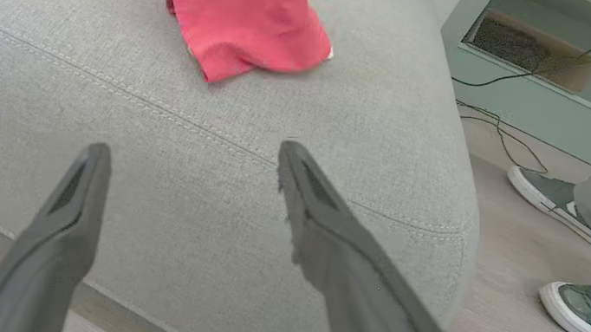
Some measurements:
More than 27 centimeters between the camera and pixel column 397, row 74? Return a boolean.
True
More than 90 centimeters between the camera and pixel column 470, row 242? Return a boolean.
False
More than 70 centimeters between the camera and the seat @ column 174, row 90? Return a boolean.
False
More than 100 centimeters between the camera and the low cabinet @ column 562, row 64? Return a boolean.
True
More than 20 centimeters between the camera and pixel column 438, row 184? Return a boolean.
True
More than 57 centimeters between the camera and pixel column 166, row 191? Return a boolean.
False
